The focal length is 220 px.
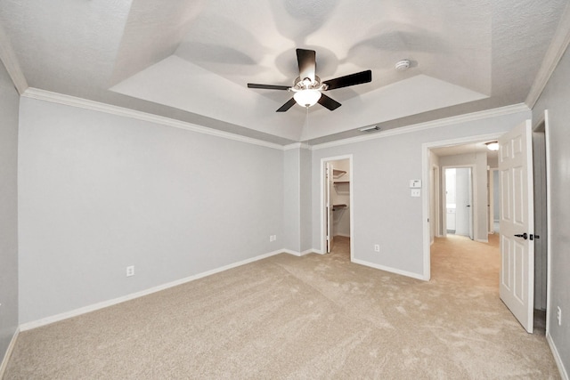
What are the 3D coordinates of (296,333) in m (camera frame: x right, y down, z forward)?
(0.10, 1.34, 2.07)

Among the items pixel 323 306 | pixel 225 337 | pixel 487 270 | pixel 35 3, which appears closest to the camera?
pixel 35 3

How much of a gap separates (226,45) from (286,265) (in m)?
3.32

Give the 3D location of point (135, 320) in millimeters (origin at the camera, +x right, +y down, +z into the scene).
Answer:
(-1539, 1351, 2289)

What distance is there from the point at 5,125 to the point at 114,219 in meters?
1.23

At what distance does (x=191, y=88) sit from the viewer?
2723 mm

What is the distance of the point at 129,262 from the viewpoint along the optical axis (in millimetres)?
2764

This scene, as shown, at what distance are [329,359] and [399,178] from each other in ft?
9.19

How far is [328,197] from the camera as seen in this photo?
4.75 meters

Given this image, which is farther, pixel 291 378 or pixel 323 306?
pixel 323 306

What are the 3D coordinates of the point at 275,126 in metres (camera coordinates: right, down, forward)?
(-0.16, -1.09, 3.84)

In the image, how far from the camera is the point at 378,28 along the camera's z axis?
1967 millimetres

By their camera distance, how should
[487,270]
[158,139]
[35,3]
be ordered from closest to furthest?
[35,3] → [158,139] → [487,270]

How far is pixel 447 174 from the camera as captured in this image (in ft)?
23.7

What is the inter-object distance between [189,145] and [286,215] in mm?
2388

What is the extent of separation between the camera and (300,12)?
1.80 metres

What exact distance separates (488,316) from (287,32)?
3.48m

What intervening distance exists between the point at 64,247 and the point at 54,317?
0.70 m

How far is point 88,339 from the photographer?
2004 mm

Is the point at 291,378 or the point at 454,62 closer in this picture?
the point at 291,378

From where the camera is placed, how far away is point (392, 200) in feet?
12.0

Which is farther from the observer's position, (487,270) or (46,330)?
(487,270)

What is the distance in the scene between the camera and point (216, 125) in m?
3.36
